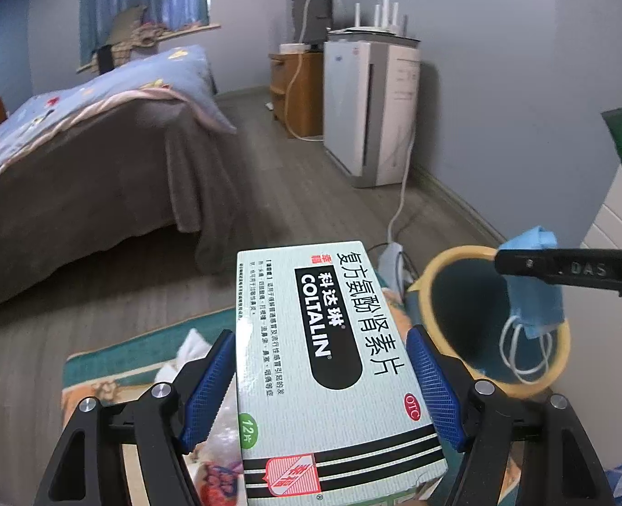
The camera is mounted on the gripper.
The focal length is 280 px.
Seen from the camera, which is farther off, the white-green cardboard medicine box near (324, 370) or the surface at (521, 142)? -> That would be the surface at (521, 142).
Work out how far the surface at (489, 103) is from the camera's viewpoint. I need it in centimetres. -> The camera is 63.1 cm from the surface at (489, 103).
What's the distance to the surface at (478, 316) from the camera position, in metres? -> 0.475 m, roughly.
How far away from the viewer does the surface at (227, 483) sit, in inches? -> Looks like 7.1 in.
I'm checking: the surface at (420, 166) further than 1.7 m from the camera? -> no
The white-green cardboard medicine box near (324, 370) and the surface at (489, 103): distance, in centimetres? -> approx 89.4 cm
